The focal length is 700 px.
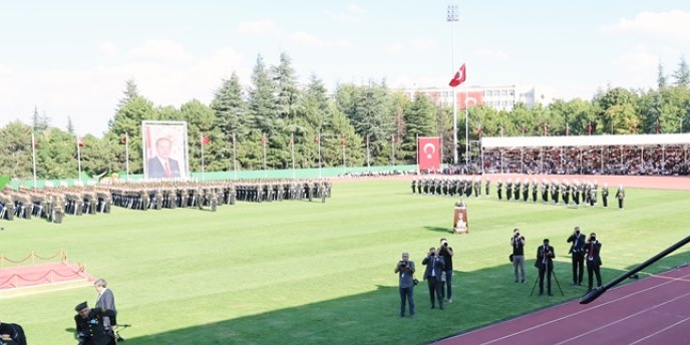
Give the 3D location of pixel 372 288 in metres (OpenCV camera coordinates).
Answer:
(0.77, 3.14, 18.82)

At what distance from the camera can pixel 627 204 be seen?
131 ft

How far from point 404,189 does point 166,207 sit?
21.0 metres

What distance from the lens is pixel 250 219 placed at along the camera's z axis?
126 feet

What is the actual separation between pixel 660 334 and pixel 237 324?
8847 mm

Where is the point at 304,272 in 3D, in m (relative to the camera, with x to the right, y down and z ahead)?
(-1.20, 3.07, 21.56)

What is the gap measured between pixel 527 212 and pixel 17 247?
24049 millimetres

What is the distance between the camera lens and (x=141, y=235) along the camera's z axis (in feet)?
107

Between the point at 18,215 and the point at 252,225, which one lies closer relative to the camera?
the point at 252,225

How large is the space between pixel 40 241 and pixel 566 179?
48.2 m

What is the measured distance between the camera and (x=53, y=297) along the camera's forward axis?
19646mm

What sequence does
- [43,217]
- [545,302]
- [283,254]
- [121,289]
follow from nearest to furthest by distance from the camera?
[545,302], [121,289], [283,254], [43,217]

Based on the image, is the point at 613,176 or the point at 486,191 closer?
the point at 486,191

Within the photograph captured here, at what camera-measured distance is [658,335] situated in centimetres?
1264

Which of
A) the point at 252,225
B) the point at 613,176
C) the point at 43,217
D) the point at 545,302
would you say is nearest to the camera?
the point at 545,302

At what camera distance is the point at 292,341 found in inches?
544

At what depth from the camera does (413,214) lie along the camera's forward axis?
3798 centimetres

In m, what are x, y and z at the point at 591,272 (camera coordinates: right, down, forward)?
(6.20, 2.50, 16.86)

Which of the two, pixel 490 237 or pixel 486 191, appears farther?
pixel 486 191

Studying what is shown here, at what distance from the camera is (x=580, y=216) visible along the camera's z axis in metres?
34.1

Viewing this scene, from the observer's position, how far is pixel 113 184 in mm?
52966

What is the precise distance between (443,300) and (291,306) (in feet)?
12.1

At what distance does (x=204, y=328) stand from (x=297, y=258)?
9.16m
